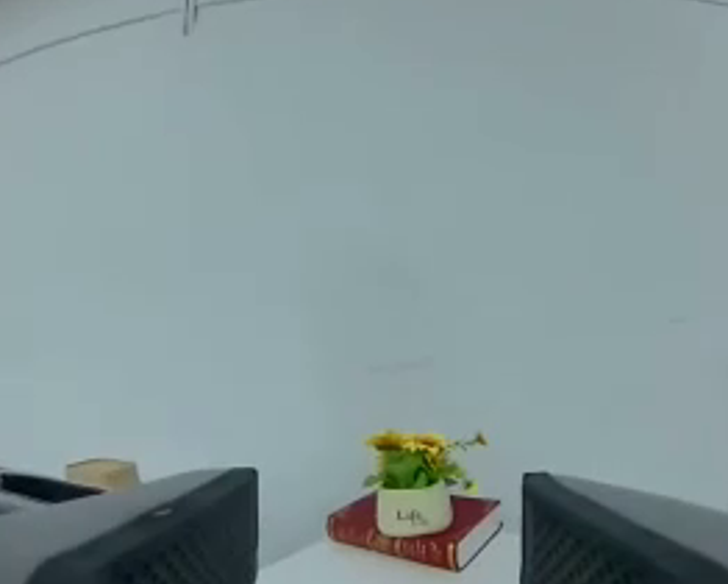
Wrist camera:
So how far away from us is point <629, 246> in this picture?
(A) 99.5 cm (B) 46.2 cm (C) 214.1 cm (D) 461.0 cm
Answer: A
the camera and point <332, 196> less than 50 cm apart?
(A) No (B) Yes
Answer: A
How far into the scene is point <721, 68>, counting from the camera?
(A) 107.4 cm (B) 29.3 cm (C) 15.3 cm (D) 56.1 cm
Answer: A
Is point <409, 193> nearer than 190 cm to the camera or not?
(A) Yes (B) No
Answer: A
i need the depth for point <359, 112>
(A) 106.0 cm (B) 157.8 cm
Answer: A
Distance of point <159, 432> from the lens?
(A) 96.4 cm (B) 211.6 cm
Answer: A
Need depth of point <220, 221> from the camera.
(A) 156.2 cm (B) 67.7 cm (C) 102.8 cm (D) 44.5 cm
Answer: C
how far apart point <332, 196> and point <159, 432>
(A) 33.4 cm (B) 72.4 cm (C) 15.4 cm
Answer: B
